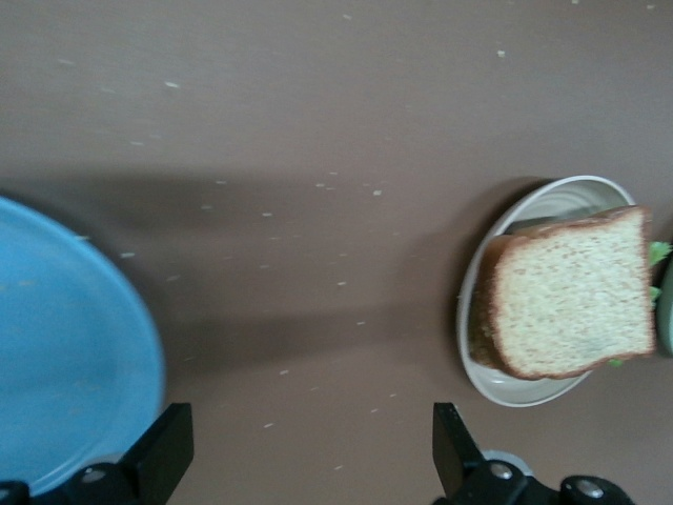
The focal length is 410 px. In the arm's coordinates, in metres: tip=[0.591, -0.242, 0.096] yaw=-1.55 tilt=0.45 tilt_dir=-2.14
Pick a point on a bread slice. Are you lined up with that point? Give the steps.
Bread slice: at (562, 307)
Where the gripper would land: (261, 307)
Error right in the picture ≈ 0.194 m
Error up in the picture ≈ -0.015 m
Picture right, in the arm's axes = (cos(yaw), sin(yaw)) = (cos(-1.55), sin(-1.55)) = (0.021, -1.000)
Picture up, in the arm's axes = (-sin(yaw), cos(yaw)) = (1.000, 0.021)
Move = error right × picture right + error up × picture up = 0.194 × (0.021, -1.000) + (-0.015) × (1.000, 0.021) = (-0.011, -0.194) m
Goal = tip + move = (0.591, -0.242) + (-0.011, -0.194) = (0.580, -0.436) m
Length of the move = √((-0.011)² + (-0.194)²) = 0.194 m
Lined up (within 0.02 m)? 0.194 ≥ 0.02, so no
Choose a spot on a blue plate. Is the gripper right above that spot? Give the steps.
Blue plate: at (82, 357)
Where the gripper would land: (261, 307)
Error right in the picture ≈ -0.098 m
Error up in the picture ≈ -0.005 m
Picture right, in the arm's axes = (cos(yaw), sin(yaw)) = (cos(-1.55), sin(-1.55)) = (0.021, -1.000)
Picture up, in the arm's axes = (-sin(yaw), cos(yaw)) = (1.000, 0.021)
Move = error right × picture right + error up × picture up = -0.098 × (0.021, -1.000) + (-0.005) × (1.000, 0.021) = (-0.007, 0.098) m
Goal = tip + move = (0.591, -0.242) + (-0.007, 0.098) = (0.584, -0.144) m
Length of the move = √((-0.007)² + 0.098²) = 0.098 m
Lined up (within 0.02 m)? 0.098 ≥ 0.02, so no
